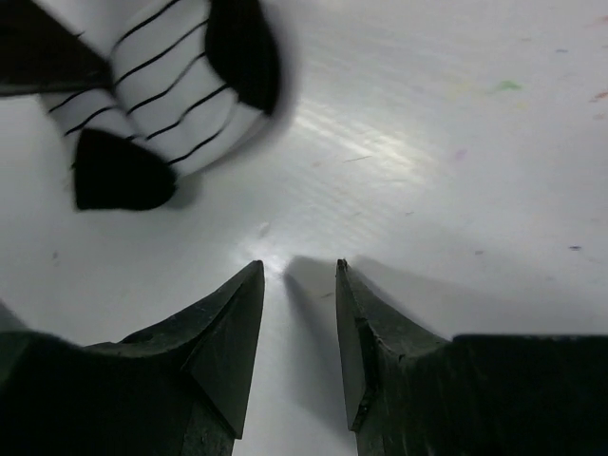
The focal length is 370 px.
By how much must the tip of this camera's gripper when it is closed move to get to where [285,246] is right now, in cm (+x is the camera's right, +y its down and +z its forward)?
(-0.6, -1.0, 1.4)

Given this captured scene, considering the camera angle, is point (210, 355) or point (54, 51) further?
point (54, 51)

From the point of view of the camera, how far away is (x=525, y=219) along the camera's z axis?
13.2cm

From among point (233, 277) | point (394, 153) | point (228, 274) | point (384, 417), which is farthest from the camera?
point (228, 274)

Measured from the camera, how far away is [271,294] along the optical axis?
6.47 inches

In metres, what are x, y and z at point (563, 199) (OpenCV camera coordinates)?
(0.088, -0.009, 0.129)

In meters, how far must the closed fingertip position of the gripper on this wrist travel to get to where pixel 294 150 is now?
0.054

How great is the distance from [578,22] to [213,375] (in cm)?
16.2

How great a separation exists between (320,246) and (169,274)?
79mm

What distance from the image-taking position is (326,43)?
16.1cm

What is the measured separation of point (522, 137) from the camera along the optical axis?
134 millimetres

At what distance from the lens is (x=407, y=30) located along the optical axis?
15.0 centimetres

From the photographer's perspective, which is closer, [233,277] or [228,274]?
[233,277]

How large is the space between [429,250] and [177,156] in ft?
0.417

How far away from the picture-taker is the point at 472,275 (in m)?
0.138

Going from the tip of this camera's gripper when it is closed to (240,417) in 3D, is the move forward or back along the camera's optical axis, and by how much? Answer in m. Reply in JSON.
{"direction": "back", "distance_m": 0.040}

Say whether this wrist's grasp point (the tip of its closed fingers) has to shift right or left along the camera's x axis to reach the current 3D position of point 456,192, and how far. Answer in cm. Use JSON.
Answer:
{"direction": "right", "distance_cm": 6.0}

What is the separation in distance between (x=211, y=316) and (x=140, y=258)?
0.389 feet

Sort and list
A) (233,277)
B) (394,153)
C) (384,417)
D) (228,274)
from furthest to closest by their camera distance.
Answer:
(228,274)
(394,153)
(233,277)
(384,417)

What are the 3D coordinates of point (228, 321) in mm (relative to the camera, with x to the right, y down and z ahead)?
(-21, 24, 92)

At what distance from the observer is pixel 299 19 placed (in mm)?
166

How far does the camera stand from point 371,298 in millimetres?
104

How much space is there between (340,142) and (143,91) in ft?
0.365

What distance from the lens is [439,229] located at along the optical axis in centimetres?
14.2

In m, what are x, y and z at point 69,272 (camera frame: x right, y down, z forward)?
(-0.135, 0.026, 0.207)

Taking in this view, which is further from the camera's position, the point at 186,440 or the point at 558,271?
the point at 558,271
